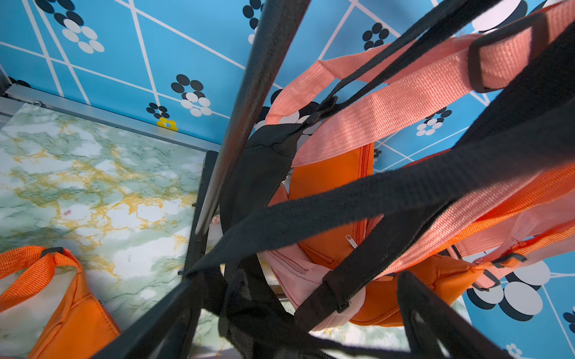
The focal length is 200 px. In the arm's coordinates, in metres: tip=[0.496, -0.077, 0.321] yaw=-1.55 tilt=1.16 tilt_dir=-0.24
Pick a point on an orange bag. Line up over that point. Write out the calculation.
Orange bag: at (81, 329)
Where the gripper would land: (194, 310)
Error right in the image ≈ -0.116 m
Error up in the image ≈ -0.021 m
Image right, in the arm's axes = (cos(yaw), sin(yaw)) = (cos(-1.55), sin(-1.55)) = (0.021, -1.000)
Image up, in the arm's axes = (-sin(yaw), cos(yaw)) = (1.000, 0.021)
Move = error right × image right + error up × image up = -0.116 × (0.021, -1.000) + (-0.021) × (1.000, 0.021) = (-0.023, 0.116) m
New position = tip + move = (0.496, -0.077) + (-0.023, 0.116) = (0.473, 0.039) m
Distance to move = √((-0.023)² + 0.116²) = 0.118 m
Lined up before the move (within 0.02 m)? 0.118 ≥ 0.02, so no
